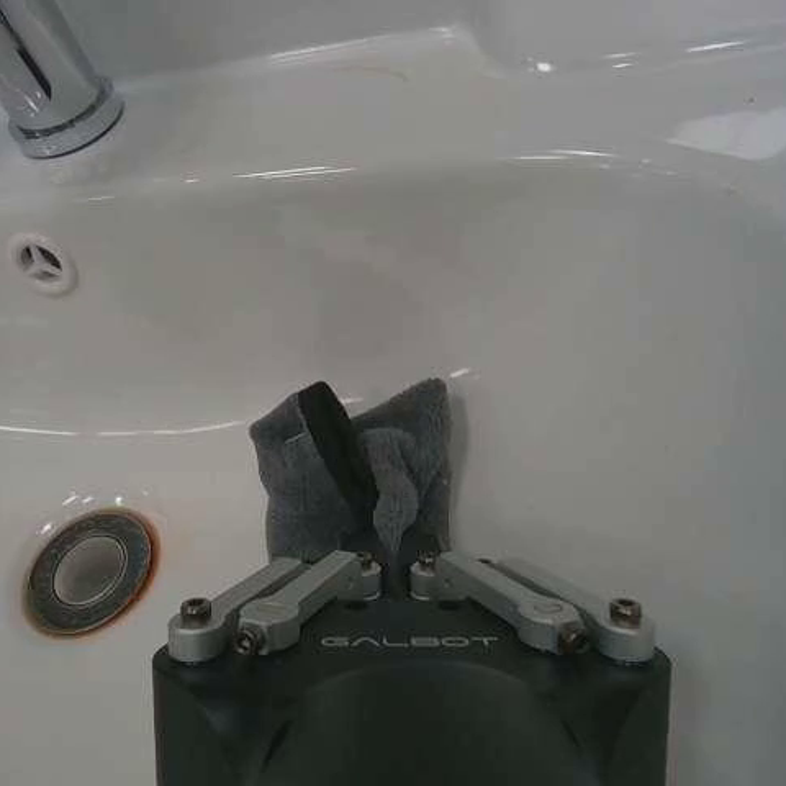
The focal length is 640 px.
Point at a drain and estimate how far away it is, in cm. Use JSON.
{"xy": [92, 572], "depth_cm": 28.5}
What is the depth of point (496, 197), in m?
0.199
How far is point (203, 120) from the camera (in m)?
0.245
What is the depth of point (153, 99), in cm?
26.2
